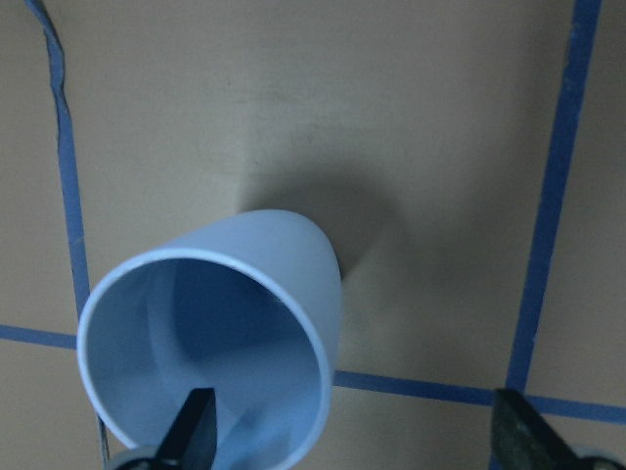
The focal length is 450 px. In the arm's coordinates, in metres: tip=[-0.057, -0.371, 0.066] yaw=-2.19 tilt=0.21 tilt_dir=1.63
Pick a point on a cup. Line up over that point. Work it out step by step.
Cup: pixel (229, 308)
Going straight down, the gripper lands at: (364, 311)
Offset right in the picture ≈ -0.062 m
Offset up in the picture ≈ 0.011 m
Picture right, in the arm's axes = (cos(yaw), sin(yaw)) = (cos(-2.19), sin(-2.19)) = (-0.580, -0.814)
Picture up, in the arm's axes = (-sin(yaw), cos(yaw)) = (0.814, -0.580)
Move = offset right * picture right + offset up * picture up = -0.062 * (-0.580, -0.814) + 0.011 * (0.814, -0.580) = (0.045, 0.044) m
Target = tip + move = (-0.057, -0.371) + (0.045, 0.044) = (-0.012, -0.327) m
Distance to move = sqrt(0.045^2 + 0.044^2) = 0.063 m
Already lined up (within 0.02 m)? 0.063 >= 0.02, so no
